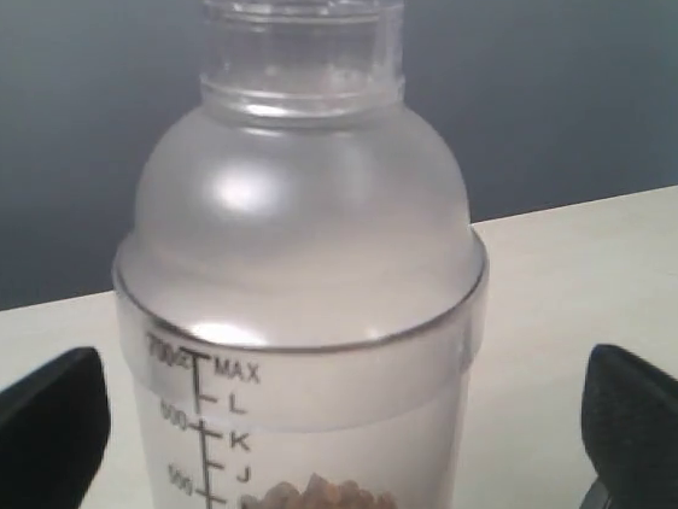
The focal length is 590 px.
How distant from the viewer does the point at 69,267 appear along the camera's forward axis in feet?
2.52

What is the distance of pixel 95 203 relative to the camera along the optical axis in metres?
0.74

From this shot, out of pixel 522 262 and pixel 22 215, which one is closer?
pixel 522 262

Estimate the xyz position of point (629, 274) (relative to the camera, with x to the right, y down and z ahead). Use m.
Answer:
(0.228, 0.015, 0.472)

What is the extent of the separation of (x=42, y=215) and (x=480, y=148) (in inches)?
24.14

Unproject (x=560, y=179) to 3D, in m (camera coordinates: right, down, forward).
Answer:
(0.366, -0.125, 0.984)

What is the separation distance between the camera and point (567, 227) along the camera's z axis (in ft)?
1.81

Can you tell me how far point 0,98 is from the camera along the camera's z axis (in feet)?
2.15

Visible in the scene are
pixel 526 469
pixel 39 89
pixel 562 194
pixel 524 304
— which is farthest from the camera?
pixel 562 194

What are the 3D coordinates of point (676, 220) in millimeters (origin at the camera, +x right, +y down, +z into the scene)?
(321, -33, 571)

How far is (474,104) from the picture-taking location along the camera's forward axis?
86.2 cm

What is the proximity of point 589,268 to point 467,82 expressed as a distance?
0.44m

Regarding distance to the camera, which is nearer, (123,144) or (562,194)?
(123,144)

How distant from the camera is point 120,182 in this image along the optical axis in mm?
739

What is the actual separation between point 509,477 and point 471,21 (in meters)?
0.67

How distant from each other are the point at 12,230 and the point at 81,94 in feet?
0.62

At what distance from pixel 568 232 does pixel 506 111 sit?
0.40 metres

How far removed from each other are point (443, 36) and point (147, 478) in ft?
2.27

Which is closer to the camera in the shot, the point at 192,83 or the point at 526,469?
the point at 526,469

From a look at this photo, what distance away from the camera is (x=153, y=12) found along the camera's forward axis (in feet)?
2.18

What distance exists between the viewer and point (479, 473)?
28.8cm

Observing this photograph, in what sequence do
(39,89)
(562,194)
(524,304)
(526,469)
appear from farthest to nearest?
(562,194), (39,89), (524,304), (526,469)

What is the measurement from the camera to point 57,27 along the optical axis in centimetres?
64.0
